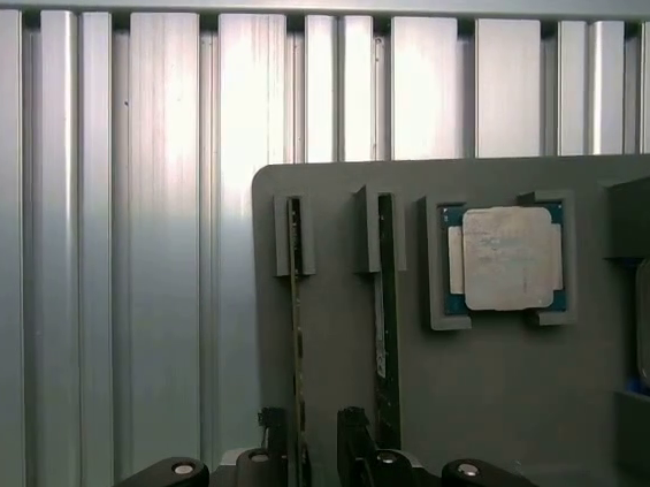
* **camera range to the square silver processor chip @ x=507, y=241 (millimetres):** 188
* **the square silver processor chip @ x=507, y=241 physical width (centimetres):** 3.9
